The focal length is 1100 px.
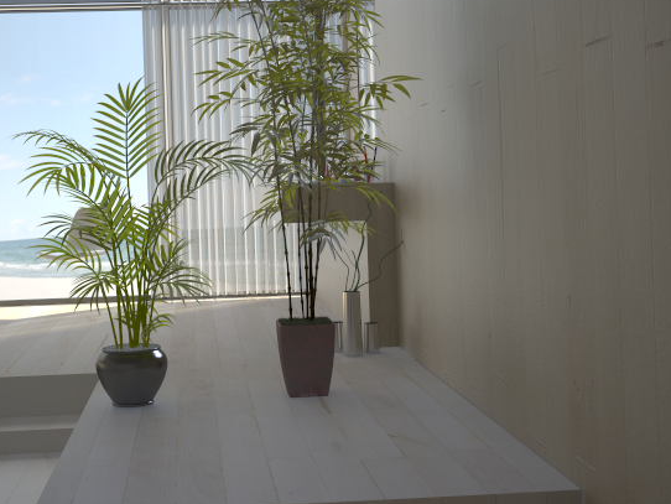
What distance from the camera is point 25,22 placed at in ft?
56.5

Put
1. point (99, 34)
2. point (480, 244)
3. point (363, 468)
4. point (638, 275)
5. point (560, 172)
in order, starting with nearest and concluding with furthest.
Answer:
point (638, 275), point (560, 172), point (363, 468), point (480, 244), point (99, 34)

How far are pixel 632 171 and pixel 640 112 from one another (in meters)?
0.14

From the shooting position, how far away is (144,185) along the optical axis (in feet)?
58.1

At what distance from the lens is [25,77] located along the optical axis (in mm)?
17277

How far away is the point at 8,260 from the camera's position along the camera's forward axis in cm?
1735

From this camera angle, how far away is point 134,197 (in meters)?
17.7

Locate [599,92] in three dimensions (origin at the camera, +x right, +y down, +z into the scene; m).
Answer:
(0.61, -0.37, 2.54)

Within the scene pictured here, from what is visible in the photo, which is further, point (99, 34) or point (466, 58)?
point (99, 34)

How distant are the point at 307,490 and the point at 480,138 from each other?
136cm

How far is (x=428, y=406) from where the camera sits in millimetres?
3830

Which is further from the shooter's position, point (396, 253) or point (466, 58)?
point (396, 253)

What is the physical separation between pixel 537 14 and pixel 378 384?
1.79 m

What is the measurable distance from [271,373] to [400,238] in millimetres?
940

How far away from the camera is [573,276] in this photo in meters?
2.78

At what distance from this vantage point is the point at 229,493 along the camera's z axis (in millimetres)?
2807

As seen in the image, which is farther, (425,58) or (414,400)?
(425,58)

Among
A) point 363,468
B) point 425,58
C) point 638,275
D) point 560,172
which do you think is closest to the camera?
point 638,275

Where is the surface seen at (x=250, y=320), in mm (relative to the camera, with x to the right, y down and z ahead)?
(-496, 395, 6403)

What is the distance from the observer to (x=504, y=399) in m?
3.47

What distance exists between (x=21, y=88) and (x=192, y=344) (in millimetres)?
12968

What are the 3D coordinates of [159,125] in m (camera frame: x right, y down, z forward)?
(-1.22, -0.88, 7.52)

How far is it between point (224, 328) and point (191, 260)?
1628mm
